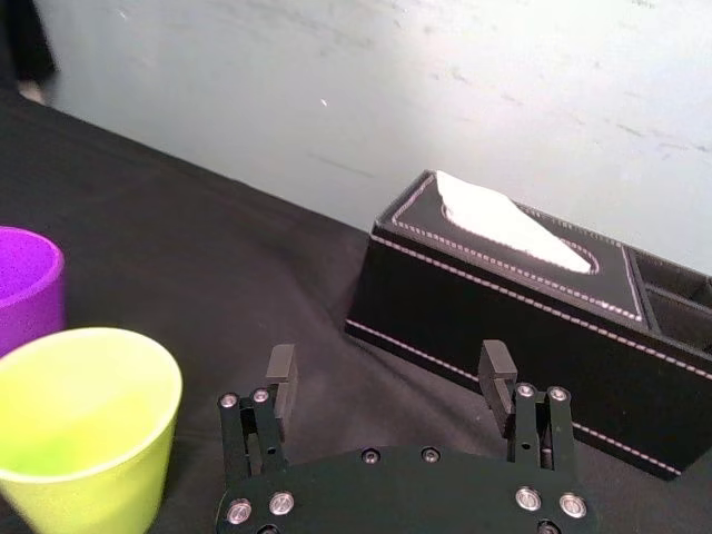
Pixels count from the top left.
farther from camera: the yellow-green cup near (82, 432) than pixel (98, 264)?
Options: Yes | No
No
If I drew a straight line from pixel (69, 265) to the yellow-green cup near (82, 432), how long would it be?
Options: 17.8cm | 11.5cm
17.8cm
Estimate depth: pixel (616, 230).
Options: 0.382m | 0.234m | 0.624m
0.624m
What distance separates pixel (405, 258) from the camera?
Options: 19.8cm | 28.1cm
28.1cm
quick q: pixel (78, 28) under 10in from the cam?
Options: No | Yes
No
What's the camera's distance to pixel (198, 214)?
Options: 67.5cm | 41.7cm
41.7cm
